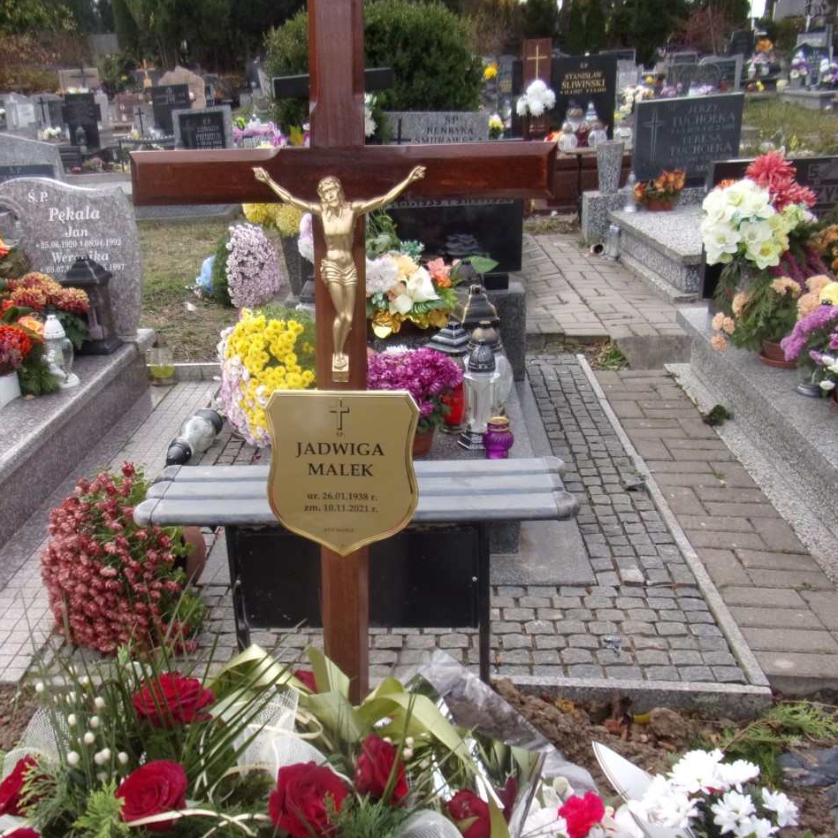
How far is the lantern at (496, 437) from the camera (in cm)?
265.0
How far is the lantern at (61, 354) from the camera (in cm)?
334.6
